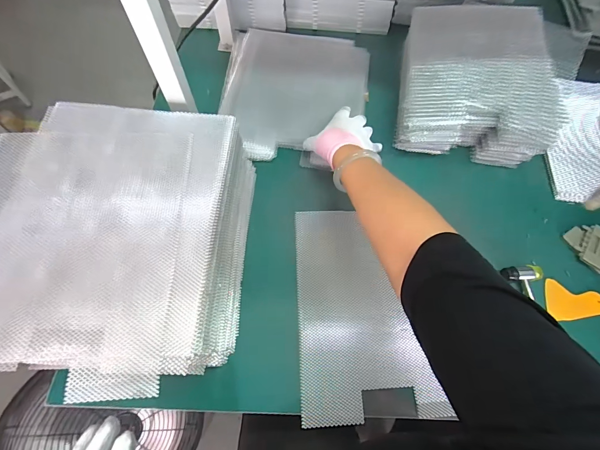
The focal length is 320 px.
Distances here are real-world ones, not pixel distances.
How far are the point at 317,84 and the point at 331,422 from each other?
61.2cm

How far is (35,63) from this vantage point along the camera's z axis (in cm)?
174.4

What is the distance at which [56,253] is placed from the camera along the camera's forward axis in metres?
0.387

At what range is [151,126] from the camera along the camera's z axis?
0.469 metres

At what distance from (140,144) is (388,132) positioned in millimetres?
457

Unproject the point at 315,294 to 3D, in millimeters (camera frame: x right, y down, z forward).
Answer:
(27, 112, 512)

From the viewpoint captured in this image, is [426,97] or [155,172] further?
[426,97]

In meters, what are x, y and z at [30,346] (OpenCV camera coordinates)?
(-0.270, 0.123, 0.340)

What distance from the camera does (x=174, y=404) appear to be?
45.0 cm

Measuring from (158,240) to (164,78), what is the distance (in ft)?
0.779

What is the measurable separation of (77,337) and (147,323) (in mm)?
68

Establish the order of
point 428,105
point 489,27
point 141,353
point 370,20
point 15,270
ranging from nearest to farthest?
1. point 141,353
2. point 15,270
3. point 428,105
4. point 489,27
5. point 370,20

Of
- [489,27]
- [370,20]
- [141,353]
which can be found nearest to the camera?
[141,353]

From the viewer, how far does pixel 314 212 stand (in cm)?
56.5

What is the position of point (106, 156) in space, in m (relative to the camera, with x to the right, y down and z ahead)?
(-0.257, -0.092, 0.448)

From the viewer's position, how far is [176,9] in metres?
0.739

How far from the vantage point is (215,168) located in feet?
1.439

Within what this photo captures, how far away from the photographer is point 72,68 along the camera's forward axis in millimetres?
1917

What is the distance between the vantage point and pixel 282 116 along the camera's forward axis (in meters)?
0.635

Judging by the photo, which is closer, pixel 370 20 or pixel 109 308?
pixel 109 308

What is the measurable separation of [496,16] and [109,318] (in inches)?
32.96

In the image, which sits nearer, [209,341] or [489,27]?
[209,341]

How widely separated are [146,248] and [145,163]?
123mm
